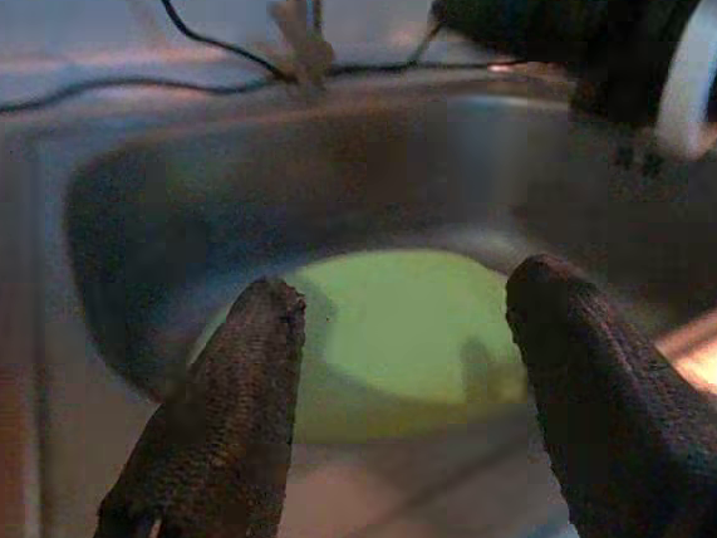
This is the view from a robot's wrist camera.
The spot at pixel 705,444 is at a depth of 5.7 centimetres.
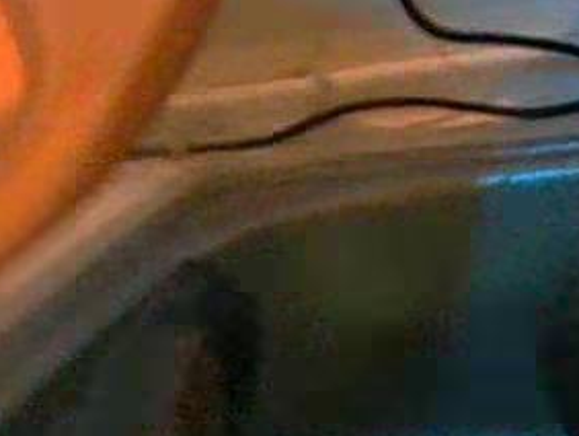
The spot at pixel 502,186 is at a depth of 37.8 centimetres.
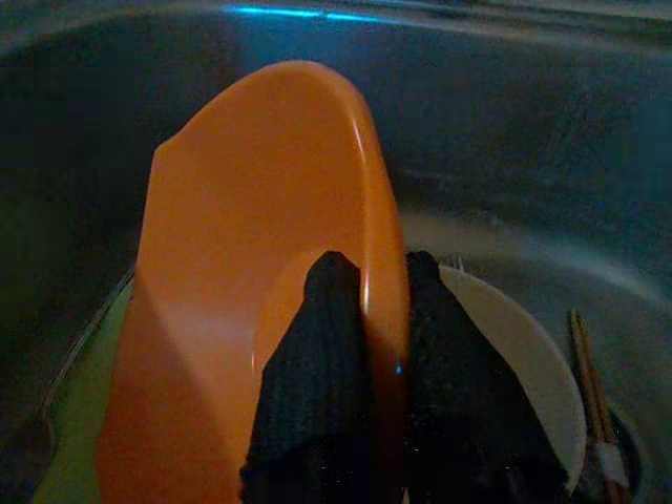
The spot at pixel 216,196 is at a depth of 19.4 centimetres.
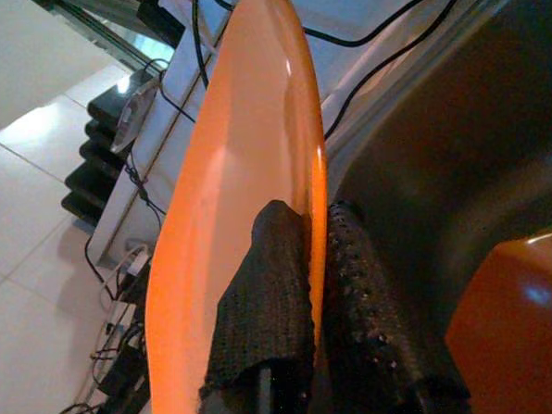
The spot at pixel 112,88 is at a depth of 68.3 centimetres.
